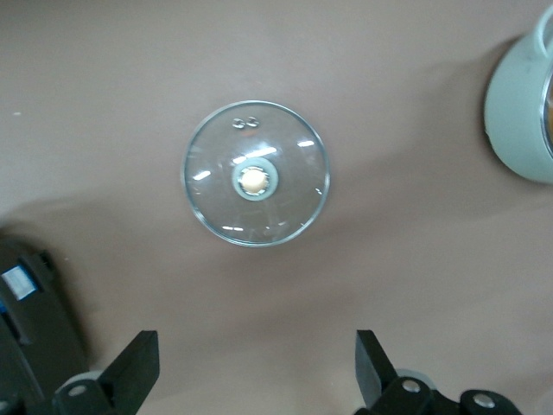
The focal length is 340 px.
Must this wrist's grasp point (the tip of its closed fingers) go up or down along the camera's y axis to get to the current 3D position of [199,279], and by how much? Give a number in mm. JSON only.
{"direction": "down", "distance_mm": 59}

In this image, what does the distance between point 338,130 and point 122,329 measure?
0.52 meters

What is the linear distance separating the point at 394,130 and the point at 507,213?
0.25m

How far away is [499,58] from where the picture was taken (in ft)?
1.71

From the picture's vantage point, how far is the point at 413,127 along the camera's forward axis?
0.54m

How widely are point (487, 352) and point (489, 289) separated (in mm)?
132

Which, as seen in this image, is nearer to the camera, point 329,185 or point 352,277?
point 329,185

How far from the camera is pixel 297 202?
0.56 metres

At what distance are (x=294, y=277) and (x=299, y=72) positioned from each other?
343 millimetres

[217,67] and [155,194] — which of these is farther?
[155,194]

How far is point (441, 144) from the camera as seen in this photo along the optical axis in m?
0.55

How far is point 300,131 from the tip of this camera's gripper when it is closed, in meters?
0.42

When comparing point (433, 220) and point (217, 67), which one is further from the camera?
point (433, 220)

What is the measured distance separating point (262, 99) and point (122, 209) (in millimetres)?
295

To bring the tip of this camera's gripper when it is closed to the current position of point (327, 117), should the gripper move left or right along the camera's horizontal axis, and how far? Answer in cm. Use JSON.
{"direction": "right", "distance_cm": 8.8}

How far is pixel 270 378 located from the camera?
0.64 meters

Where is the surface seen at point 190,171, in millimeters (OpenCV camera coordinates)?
(-144, -64, 544)

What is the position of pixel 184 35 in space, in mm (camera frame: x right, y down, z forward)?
(-143, -266, 502)

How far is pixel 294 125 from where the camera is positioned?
53.3cm

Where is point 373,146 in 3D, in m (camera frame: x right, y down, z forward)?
(0.154, -0.106, 0.546)

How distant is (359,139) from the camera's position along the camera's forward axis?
0.54 meters

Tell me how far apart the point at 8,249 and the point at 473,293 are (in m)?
0.78

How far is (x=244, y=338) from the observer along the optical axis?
61.9 cm

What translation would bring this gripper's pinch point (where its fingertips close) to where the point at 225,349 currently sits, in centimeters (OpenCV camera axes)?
(-9.1, 19.7, 46.0)

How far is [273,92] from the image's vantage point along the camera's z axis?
524 millimetres
